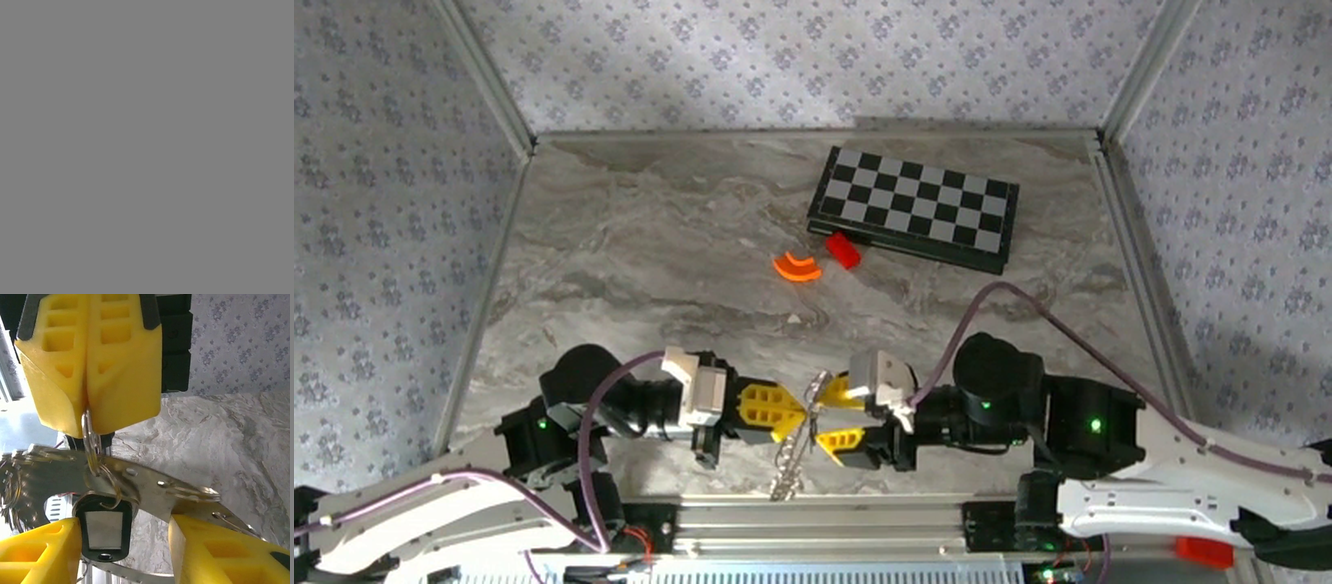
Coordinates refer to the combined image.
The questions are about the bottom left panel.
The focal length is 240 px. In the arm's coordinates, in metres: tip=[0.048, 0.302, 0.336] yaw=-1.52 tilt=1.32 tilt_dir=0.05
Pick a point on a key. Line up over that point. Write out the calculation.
Key: pixel (104, 529)
Going straight down, the gripper lands at: (125, 527)
Offset right in the image ≈ -0.008 m
Offset up in the image ≈ 0.000 m
Image right, in the arm's axes = (cos(yaw), sin(yaw)) = (cos(-1.52), sin(-1.52)) = (0.051, -0.999)
Image up, in the arm's axes = (-sin(yaw), cos(yaw)) = (0.999, 0.051)
Move = offset right * image right + offset up * image up = -0.008 * (0.051, -0.999) + 0.000 * (0.999, 0.051) = (0.000, 0.008) m
Goal = tip + move = (0.048, 0.302) + (0.000, 0.008) = (0.048, 0.310) m
Distance to move = sqrt(0.000^2 + 0.008^2) = 0.008 m
Lined up before moving (within 0.02 m)? 0.008 < 0.02, so yes
